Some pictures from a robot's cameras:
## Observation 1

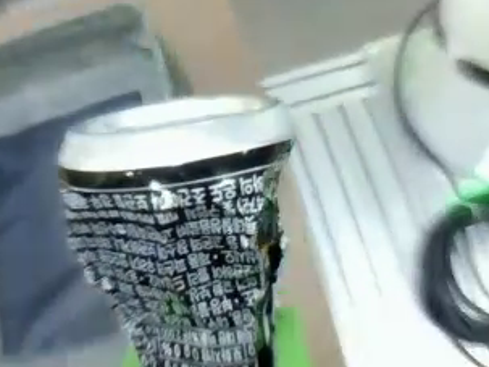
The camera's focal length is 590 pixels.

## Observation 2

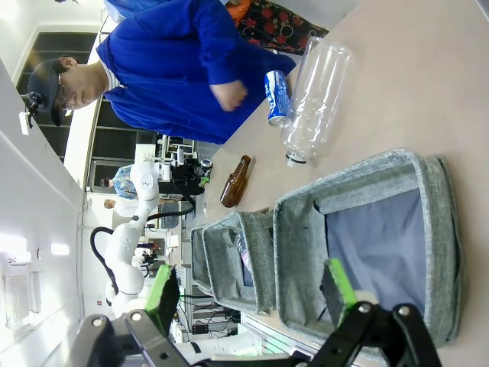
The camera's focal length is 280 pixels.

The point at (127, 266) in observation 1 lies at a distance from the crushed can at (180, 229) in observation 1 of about 0.6 inches.
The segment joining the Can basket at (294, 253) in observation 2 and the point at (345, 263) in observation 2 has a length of 3.8 inches.
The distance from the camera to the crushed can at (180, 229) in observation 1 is 4.2 inches.
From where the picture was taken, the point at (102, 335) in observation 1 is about 16.7 inches away.
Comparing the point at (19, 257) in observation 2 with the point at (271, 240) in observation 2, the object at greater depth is the point at (19, 257) in observation 2.
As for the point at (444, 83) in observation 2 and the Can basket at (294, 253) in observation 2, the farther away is the Can basket at (294, 253) in observation 2.
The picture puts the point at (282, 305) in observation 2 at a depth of 17.1 inches.
